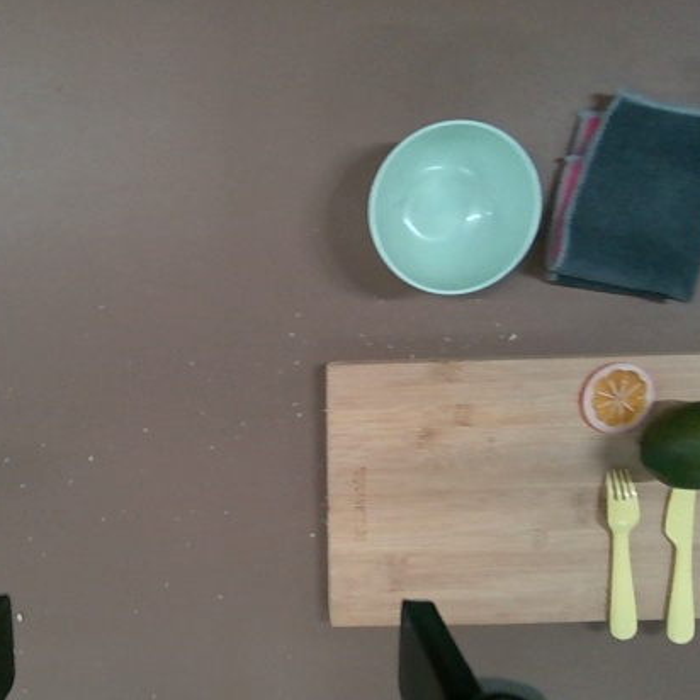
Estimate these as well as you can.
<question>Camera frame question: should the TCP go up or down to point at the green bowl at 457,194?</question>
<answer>Judging by the wrist camera, the tool tip reaches alignment with the green bowl at 457,194 by moving up.</answer>
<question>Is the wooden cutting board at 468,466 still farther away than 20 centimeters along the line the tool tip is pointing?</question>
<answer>Yes</answer>
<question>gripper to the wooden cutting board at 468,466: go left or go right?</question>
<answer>Horizontally, the wooden cutting board at 468,466 is offset from the gripper to the right.</answer>
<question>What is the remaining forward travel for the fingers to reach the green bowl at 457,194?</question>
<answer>The green bowl at 457,194 lies ahead of the gripper tips, along the gripper axis, by 34.7 centimeters.</answer>
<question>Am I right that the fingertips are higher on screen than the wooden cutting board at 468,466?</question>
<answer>No.</answer>
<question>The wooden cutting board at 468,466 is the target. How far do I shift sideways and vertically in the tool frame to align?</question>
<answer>To line the gripper up with the wooden cutting board at 468,466 in its own frame, it should move 19.0 centimeters to the right and 5.8 centimeters down.</answer>
